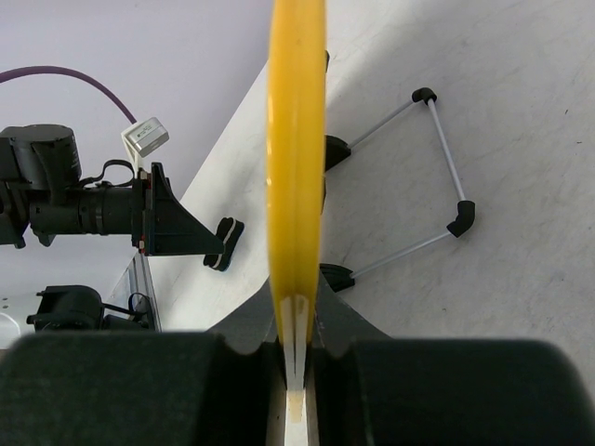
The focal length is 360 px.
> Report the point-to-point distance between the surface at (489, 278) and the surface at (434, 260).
40 mm.
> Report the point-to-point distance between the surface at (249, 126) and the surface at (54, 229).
354 mm.
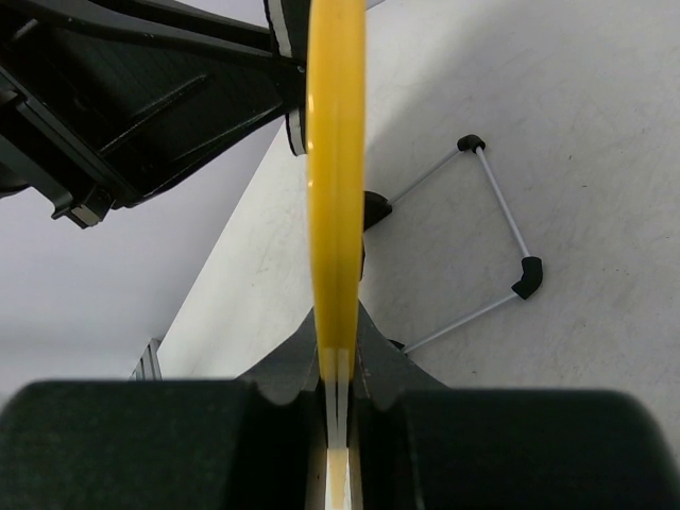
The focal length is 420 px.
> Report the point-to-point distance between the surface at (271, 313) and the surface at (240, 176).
417 mm.
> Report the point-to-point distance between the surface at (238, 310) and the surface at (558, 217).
423 mm.
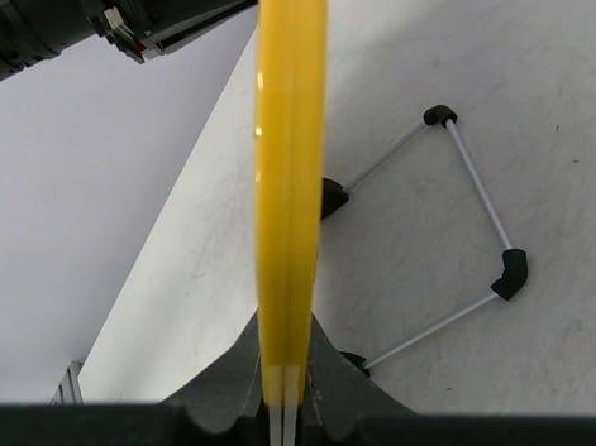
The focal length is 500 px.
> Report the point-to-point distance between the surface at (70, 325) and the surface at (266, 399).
803 mm.
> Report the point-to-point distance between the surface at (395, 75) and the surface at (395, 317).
212 mm.
